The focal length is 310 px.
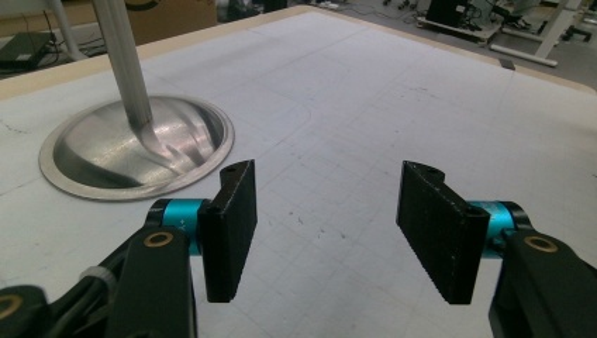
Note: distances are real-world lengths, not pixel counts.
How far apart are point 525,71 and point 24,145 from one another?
67.3 cm

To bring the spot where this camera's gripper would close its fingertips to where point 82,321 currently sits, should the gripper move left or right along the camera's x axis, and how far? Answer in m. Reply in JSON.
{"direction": "left", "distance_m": 0.051}

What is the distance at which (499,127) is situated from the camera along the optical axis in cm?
33.8

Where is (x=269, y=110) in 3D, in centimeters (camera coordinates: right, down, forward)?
(-3.0, -6.0, 31.4)

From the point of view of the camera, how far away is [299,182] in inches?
9.43

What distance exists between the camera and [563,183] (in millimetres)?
273

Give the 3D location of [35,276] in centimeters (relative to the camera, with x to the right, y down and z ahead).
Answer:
(-14.2, 5.8, 16.4)

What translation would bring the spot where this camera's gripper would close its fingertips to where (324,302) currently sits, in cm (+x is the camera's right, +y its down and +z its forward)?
(0.5, 6.7, 5.6)

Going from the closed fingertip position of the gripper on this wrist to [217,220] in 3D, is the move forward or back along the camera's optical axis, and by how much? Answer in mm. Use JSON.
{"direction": "back", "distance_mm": 44}

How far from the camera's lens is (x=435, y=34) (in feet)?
7.83

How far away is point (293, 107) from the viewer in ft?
1.06

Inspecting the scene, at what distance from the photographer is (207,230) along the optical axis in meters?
0.07

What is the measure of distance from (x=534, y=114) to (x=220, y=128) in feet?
1.22

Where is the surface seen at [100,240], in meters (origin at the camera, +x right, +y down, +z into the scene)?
(-0.121, 0.043, 0.185)

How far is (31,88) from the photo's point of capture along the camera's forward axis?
0.31 metres

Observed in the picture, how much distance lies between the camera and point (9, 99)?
0.28 metres

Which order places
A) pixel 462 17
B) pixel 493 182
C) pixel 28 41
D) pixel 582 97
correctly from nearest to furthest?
pixel 493 182 → pixel 582 97 → pixel 28 41 → pixel 462 17

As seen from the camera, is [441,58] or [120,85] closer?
[120,85]

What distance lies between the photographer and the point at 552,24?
7.723ft

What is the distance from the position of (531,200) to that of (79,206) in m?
0.34

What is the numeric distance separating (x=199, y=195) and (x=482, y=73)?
448mm

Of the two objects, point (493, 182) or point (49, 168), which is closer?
point (49, 168)

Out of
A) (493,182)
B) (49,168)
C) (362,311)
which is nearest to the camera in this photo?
(362,311)

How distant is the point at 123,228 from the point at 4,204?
81 mm

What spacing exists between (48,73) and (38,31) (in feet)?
6.47

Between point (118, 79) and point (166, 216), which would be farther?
point (118, 79)

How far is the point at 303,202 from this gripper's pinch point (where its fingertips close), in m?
0.11
